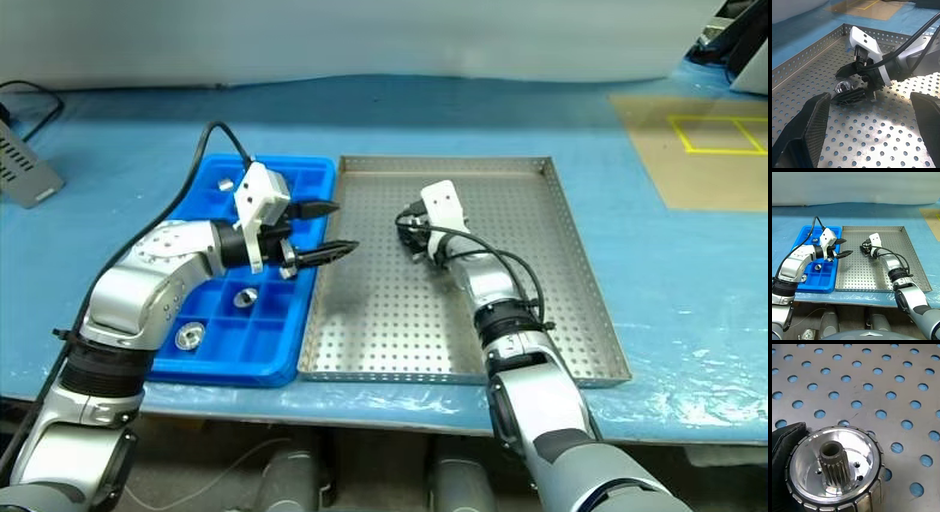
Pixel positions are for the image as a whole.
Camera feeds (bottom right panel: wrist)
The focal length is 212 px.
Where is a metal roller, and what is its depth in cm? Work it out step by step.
Pixel: (837, 483)
Endpoints: (786, 480), (881, 480)
Apparent size = 881 - 786 = 95 px
Real size ~ 3.3 cm
Distance from the camera = focal length * real size / apparent size = 212 * 3.3 / 95 = 7.4 cm
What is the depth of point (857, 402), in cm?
12.1
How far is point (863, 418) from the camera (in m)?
0.11
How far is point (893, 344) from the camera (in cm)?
15.4
